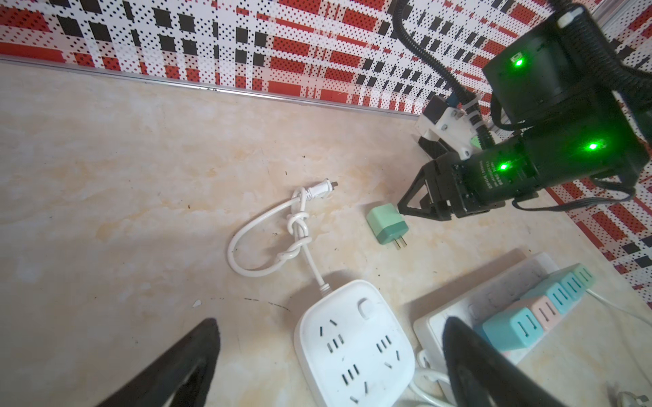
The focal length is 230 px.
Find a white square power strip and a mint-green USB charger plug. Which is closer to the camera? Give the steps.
White square power strip: pixel (351, 344), depth: about 21.0 cm
Mint-green USB charger plug: pixel (385, 221), depth: about 31.2 cm
Compare the depths: 21.0 < 31.2
Closer to the camera: white square power strip
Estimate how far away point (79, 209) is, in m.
0.223
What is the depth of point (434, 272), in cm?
32.4
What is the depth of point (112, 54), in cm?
35.3
